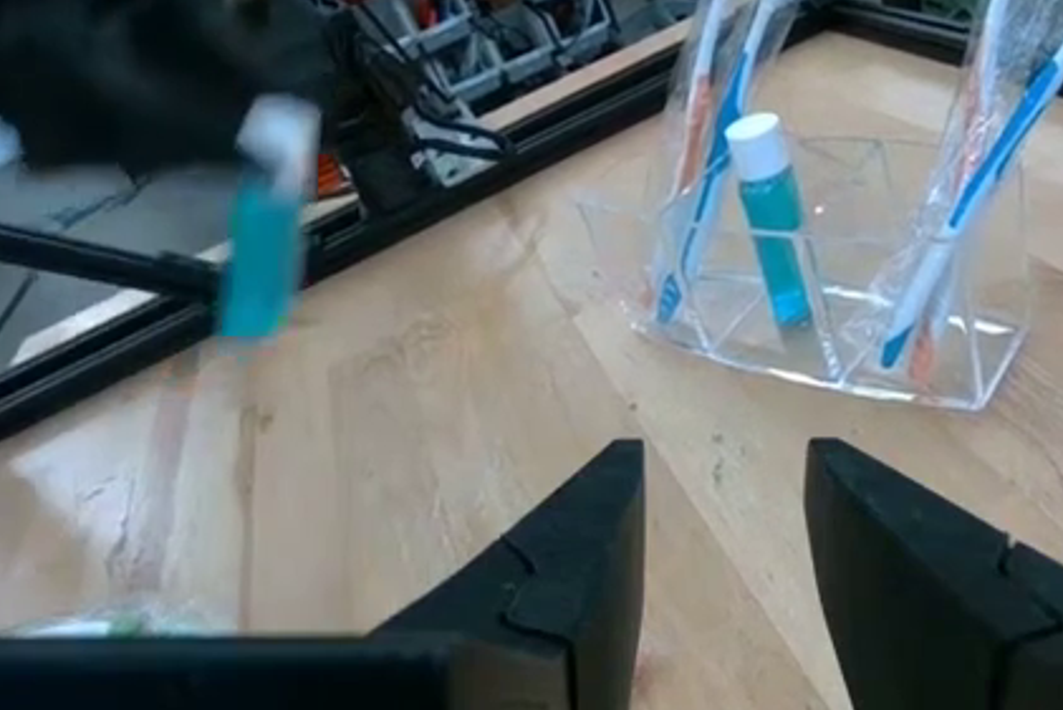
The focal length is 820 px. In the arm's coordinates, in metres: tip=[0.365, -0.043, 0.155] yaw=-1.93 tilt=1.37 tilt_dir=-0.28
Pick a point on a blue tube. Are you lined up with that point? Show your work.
Blue tube: pixel (768, 213)
Going straight down, the gripper lands: below the image
Offset right in the image ≈ 0.012 m
Offset up in the image ≈ 0.218 m
Image right, in the arm's axes = (cos(yaw), sin(yaw)) = (cos(-1.93), sin(-1.93)) = (-0.352, -0.936)
Image up, in the arm's axes = (-sin(yaw), cos(yaw)) = (0.936, -0.352)
Move = offset right × image right + offset up × image up = 0.012 × (-0.352, -0.936) + 0.218 × (0.936, -0.352) = (0.200, -0.088) m
Goal = tip + move = (0.365, -0.043) + (0.200, -0.088) = (0.565, -0.131) m
Length of the move = √(0.200² + (-0.088)²) = 0.219 m
Lined up (within 0.02 m)? 0.219 ≥ 0.02, so no
